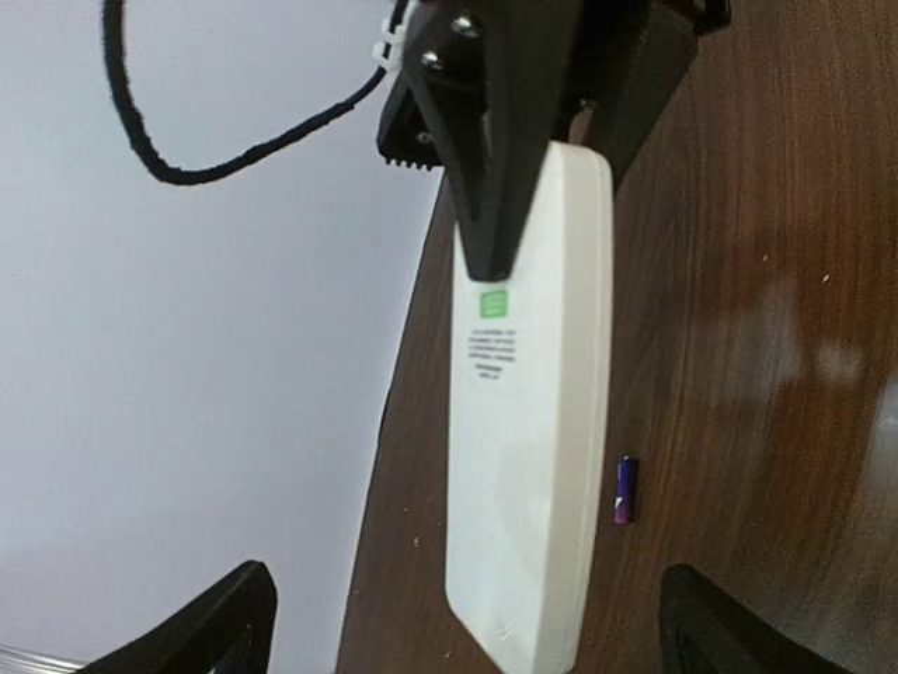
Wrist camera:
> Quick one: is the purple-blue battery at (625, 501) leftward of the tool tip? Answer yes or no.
No.
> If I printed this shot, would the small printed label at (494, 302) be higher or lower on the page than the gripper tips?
Higher.
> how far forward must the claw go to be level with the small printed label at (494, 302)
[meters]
0.049
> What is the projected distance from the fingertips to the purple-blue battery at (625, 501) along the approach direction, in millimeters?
157
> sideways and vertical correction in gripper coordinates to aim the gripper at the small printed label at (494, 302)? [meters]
right by 0.007 and up by 0.049
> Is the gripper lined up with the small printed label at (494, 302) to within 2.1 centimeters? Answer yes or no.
No.
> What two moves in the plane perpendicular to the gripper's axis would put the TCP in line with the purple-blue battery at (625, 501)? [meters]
right by 0.104 and down by 0.120
